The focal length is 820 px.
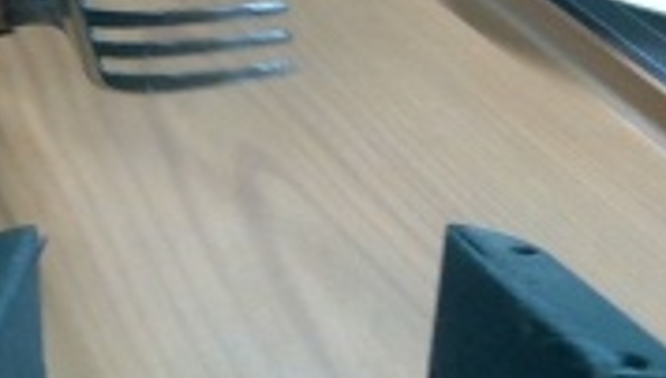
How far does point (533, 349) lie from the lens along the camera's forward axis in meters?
0.088

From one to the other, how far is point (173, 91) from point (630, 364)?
0.731 feet

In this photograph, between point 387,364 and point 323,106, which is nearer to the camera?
point 387,364

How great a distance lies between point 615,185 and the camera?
10.55 inches

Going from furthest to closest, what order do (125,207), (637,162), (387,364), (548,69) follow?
(548,69)
(637,162)
(125,207)
(387,364)

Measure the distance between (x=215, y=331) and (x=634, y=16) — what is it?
0.655ft

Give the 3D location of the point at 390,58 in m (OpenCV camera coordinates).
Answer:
(0.019, -0.046, 0.300)

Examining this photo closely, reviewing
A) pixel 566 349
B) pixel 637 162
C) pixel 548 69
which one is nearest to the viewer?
pixel 566 349

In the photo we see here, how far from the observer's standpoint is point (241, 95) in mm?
283

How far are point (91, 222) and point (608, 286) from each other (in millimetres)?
149

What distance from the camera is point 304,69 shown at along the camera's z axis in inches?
11.56

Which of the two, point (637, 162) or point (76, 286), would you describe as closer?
point (76, 286)

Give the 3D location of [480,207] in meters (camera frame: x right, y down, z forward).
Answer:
(0.043, 0.006, 0.258)

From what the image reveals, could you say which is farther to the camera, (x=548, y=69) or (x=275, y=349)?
(x=548, y=69)

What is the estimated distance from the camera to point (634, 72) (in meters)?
0.286

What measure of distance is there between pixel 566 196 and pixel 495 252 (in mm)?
170

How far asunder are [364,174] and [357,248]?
2.9cm

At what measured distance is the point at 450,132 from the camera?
0.278m

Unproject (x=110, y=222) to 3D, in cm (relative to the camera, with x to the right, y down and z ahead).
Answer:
(-6.8, 1.0, 24.3)

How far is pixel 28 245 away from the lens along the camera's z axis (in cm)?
9.6

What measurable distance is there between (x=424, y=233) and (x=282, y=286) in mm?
46

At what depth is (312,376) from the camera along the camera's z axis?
21.6 cm

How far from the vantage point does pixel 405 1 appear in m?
0.321
